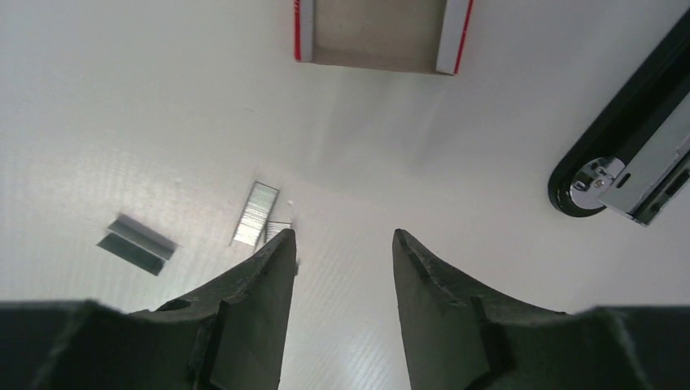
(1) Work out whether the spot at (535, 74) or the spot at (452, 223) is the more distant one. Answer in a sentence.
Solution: Of the spot at (535, 74) and the spot at (452, 223), the one with the larger depth is the spot at (452, 223).
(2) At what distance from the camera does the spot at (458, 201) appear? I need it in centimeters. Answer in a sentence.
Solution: The camera is separated from the spot at (458, 201) by 18.2 cm.
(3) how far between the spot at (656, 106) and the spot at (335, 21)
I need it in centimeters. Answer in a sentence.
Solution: The vector from the spot at (656, 106) to the spot at (335, 21) has a length of 15.1 cm.
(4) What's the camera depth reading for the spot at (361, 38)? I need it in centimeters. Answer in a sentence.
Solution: Judging by eye, the spot at (361, 38) is 14.6 cm from the camera.
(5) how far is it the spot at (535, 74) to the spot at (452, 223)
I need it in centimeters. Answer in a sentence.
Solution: The actual distance between the spot at (535, 74) and the spot at (452, 223) is close to 8.1 cm.
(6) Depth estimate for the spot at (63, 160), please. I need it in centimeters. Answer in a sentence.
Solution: The depth of the spot at (63, 160) is 15.7 cm.
